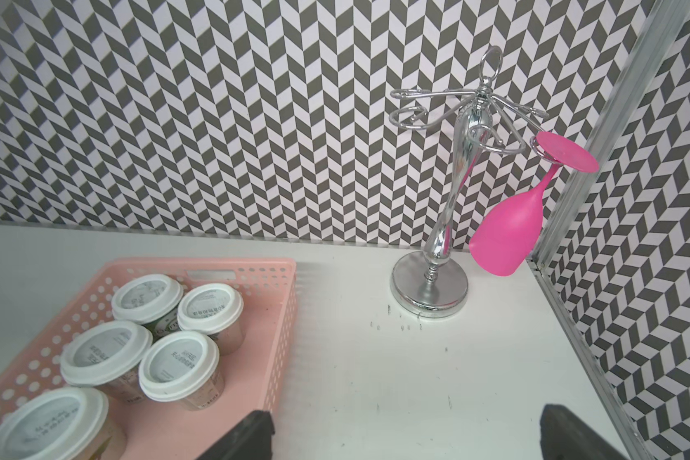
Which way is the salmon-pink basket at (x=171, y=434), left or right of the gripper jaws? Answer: left
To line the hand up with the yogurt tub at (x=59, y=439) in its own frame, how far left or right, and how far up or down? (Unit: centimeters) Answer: Go 29.2 cm left and 15.1 cm down.
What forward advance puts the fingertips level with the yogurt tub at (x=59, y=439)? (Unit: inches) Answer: Still 3.4 in.
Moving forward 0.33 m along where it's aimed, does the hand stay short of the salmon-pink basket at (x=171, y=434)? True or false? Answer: false
